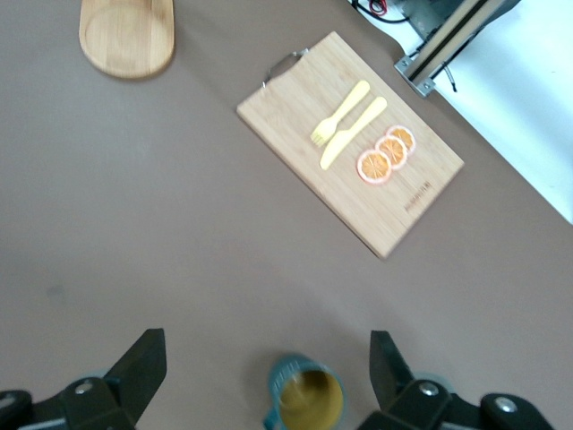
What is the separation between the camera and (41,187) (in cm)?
47.3

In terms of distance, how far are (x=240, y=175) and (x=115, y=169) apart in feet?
0.592

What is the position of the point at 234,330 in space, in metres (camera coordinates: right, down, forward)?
(-0.077, 0.156, 0.486)

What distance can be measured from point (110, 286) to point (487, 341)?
584 millimetres

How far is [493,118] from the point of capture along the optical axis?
2.226ft

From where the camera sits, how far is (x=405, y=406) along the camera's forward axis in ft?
0.315

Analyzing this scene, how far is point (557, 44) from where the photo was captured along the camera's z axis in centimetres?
76.1

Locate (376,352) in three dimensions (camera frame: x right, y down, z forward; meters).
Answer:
(0.035, 0.054, 0.140)

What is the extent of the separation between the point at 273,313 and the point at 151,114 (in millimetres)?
351

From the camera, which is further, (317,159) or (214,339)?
(317,159)

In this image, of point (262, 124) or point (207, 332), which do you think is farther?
point (262, 124)

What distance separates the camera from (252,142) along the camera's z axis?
1.811 feet

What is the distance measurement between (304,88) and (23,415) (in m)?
0.558

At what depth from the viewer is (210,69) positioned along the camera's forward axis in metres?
0.564

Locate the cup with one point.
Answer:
(305, 398)

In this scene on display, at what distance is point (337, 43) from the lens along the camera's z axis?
608 millimetres

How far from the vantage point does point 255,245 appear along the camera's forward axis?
51.8cm
